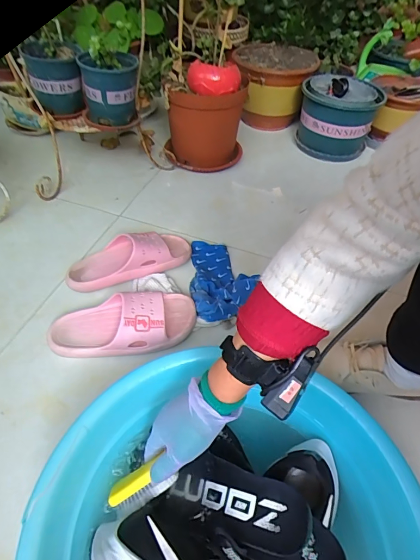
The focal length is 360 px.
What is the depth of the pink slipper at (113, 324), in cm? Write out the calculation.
Opposite edges: (49, 329), (195, 319)
Physical size across the line of sight ≈ 25.7 cm
Size in pixels = sqrt((195 - 49)^2 + (329 - 319)^2) = 146 px
Depth = focal length * physical size / size in pixels = 360 * 25.7 / 146 = 63.4 cm
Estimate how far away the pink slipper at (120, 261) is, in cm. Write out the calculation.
Opposite edges: (65, 280), (190, 245)
Physical size across the line of sight ≈ 27.0 cm
Size in pixels = sqrt((190 - 65)^2 + (280 - 245)^2) = 130 px
Depth = focal length * physical size / size in pixels = 360 * 27.0 / 130 = 74.8 cm
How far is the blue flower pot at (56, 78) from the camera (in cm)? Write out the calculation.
Opposite edges: (59, 43), (59, 116)
Physical size across the line of sight ≈ 16.3 cm
Size in pixels = 116 - 43 = 73 px
Depth = focal length * physical size / size in pixels = 360 * 16.3 / 73 = 80.4 cm
